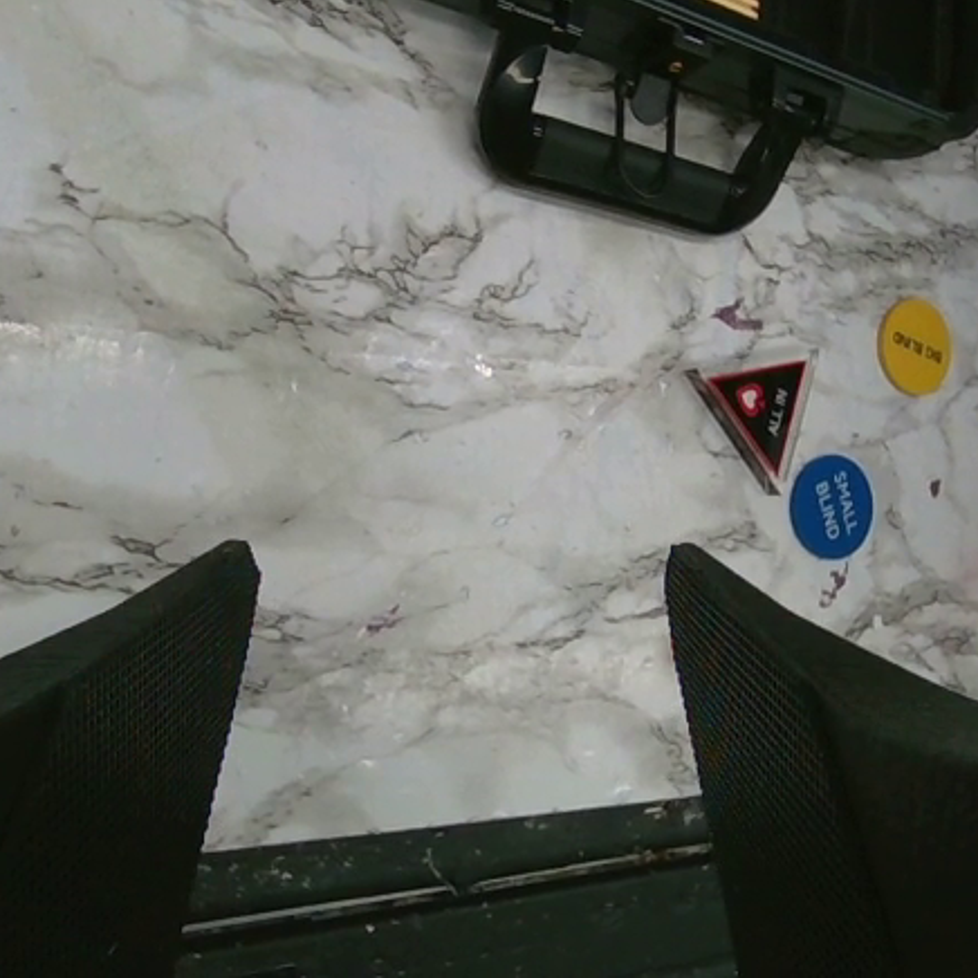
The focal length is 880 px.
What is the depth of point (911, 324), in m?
0.436
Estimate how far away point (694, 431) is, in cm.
38.0
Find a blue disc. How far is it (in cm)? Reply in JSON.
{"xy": [833, 501], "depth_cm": 41.1}
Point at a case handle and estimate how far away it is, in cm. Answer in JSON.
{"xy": [532, 149], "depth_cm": 32.8}
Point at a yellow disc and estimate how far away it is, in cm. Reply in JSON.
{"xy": [911, 328], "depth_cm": 43.6}
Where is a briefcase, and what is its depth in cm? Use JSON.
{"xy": [822, 19], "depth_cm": 39.3}
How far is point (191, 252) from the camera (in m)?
0.295
